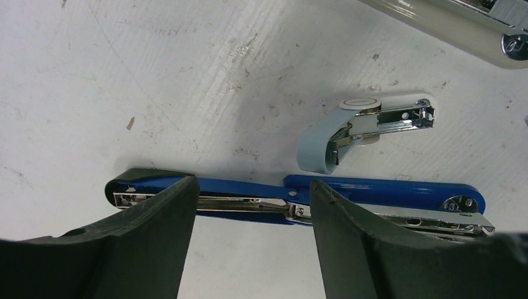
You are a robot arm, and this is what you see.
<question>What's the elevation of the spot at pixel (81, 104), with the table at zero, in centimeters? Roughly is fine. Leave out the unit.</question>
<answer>0</answer>
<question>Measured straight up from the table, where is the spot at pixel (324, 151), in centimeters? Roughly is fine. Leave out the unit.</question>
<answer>7</answer>
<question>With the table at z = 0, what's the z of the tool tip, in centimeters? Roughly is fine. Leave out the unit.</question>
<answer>6</answer>
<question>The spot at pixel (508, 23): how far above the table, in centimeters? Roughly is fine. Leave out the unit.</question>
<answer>3</answer>
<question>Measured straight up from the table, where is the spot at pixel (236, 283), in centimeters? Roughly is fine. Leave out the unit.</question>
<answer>0</answer>
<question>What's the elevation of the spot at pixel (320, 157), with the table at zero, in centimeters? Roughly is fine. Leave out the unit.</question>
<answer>7</answer>
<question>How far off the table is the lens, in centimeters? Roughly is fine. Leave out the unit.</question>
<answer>19</answer>
